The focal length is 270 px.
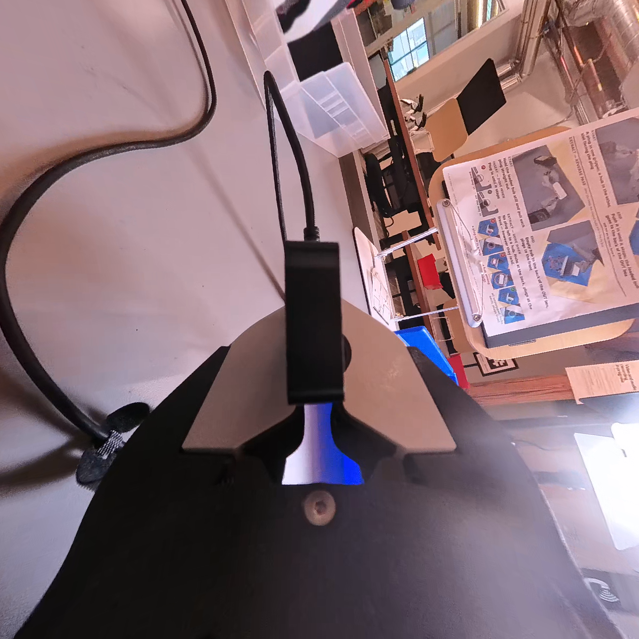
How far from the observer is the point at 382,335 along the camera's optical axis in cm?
10.1

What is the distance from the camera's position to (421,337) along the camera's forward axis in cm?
28.5

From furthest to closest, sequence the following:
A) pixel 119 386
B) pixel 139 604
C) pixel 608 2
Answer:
pixel 608 2
pixel 119 386
pixel 139 604

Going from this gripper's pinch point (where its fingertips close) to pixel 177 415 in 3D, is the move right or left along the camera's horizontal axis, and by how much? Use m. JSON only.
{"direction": "left", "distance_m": 0.037}

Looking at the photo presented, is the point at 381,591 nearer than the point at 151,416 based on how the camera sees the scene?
Yes

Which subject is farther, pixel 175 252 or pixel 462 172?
pixel 462 172

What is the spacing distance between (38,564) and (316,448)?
0.178m

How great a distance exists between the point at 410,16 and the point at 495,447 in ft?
21.381

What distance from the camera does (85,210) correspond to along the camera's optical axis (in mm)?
124

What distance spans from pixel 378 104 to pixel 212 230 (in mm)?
472

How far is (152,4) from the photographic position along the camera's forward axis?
0.632ft

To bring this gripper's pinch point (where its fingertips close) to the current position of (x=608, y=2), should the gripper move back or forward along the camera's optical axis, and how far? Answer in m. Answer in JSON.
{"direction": "forward", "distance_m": 2.311}

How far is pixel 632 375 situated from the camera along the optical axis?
1.938 m

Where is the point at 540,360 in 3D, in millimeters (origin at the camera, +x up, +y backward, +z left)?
(-422, -2733, -2251)

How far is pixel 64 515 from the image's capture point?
0.312 ft

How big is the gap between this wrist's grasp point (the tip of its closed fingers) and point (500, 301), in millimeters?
404

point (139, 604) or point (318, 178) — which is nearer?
point (139, 604)

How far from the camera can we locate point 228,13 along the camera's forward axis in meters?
0.288

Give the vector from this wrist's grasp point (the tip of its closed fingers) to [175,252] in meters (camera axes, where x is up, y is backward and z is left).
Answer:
(0.032, -0.017, 0.086)

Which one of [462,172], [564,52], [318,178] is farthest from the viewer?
[564,52]

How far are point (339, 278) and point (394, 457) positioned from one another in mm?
44

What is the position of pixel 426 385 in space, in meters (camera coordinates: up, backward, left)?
(-0.020, -0.080, -0.032)

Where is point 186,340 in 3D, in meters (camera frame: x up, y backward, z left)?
(-0.012, -0.153, 0.076)

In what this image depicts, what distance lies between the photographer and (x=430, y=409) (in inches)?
2.85

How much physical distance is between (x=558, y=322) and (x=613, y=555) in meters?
5.029

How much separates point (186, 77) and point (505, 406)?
3089 mm

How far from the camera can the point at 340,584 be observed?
0.041m
